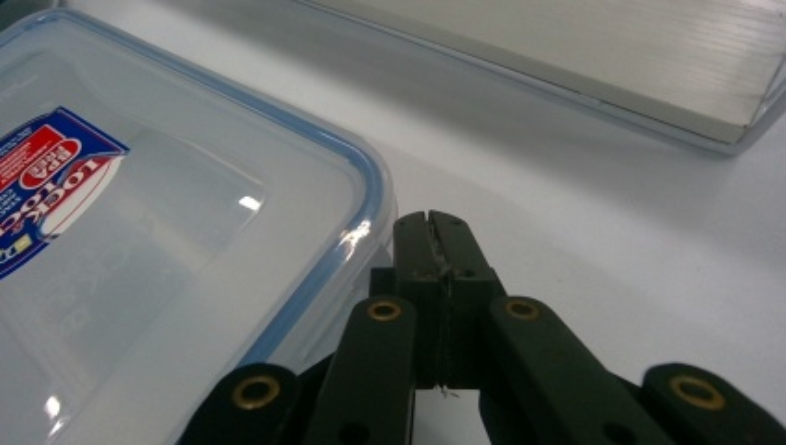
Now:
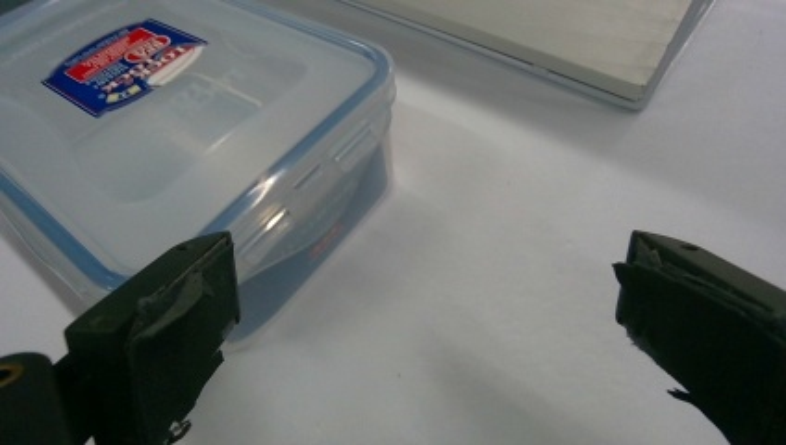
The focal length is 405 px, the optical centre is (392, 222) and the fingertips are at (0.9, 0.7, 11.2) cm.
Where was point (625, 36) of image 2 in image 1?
[712, 46]
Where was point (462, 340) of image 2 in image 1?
out of view
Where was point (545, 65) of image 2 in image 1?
[599, 96]
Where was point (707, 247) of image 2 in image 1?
out of view
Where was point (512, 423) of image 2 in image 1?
out of view
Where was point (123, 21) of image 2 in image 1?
[27, 113]
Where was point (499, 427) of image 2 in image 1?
out of view
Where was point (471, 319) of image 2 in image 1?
out of view
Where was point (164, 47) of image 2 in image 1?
[71, 160]
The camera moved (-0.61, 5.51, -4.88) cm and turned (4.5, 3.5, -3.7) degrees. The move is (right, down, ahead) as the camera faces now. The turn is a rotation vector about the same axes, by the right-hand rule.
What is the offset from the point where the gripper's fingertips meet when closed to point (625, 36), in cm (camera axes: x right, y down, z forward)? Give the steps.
In image 1: (712, 46)
Lens distortion: small
With the camera's turn undone = (712, 46) rotated by (-4.5, -3.5, 3.7) degrees = (674, 108)
Parallax in y = 108 - 36 = 72 px
Pixels from centre = 108 - 222 = -114 px
Depth = (focal length * move down - pixels from centre * move ahead) / parallax = (405 * 5.51 - (-114) * (-4.88)) / 72 = (2231.55 - 556.32) / 72 = 1675.23 / 72 = 23.3 cm
Right of the camera: about 13.6 cm
Down from the camera: about -10.8 cm
Offset = (right, down, depth) - fingertips = (13.6, -10.8, 23.3) - (0.9, 0.7, 11.2) = (12.7, -11.5, 12.1) cm
Between the fingers? no
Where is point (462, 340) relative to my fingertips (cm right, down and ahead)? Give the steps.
In image 1: out of view, so can't triangulate
Depth: about 15.7 cm
Right of the camera = (x - centre x) * depth / focal length = (462 - 392) * 15.7 / 405 = 2.7 cm
Down from the camera = (y - centre y) * depth / focal length = (340 - 222) * 15.7 / 405 = 4.6 cm
Offset = (right, down, depth) - fingertips = (2.7, 4.6, 15.7) - (0.9, 0.7, 11.2) = (1.8, 3.9, 4.5) cm
Between the fingers? no
